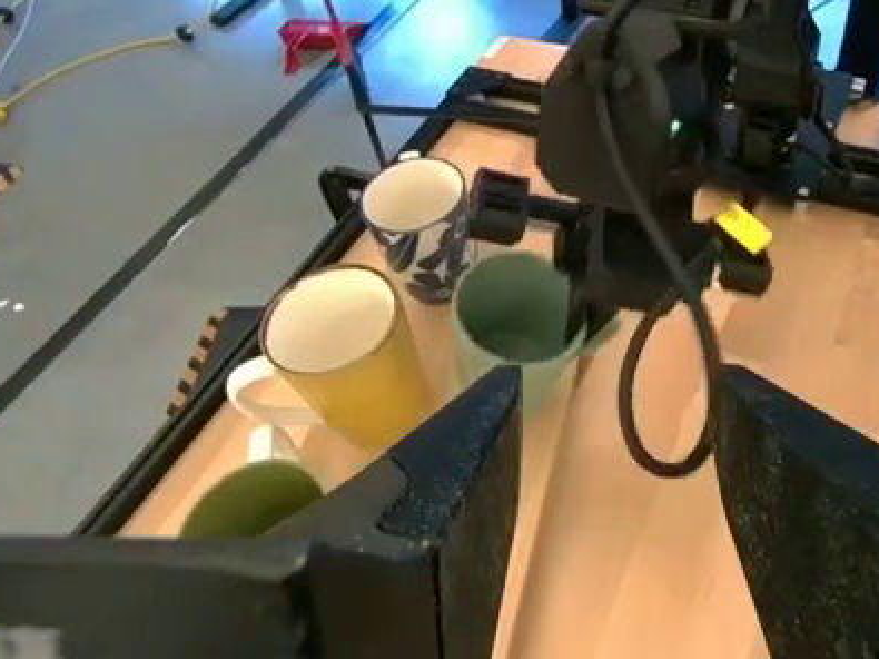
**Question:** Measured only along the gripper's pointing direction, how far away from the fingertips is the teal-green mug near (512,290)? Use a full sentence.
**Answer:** Only counting the approach direction, the teal-green mug near (512,290) is forward of the fingertip plane by 371 millimeters.

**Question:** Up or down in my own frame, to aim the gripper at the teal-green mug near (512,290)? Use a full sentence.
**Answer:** In the gripper's own frame, the vertical direction toward the teal-green mug near (512,290) is down.

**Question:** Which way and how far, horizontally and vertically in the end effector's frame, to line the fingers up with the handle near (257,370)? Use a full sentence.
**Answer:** The sideways and vertical offset from the gripper's axis to the handle near (257,370) is 206 millimeters left and 175 millimeters down.

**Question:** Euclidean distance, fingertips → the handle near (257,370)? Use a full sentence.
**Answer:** The distance from the fingertips to the handle near (257,370) is 428 millimeters.

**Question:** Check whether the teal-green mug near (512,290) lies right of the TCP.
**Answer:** No

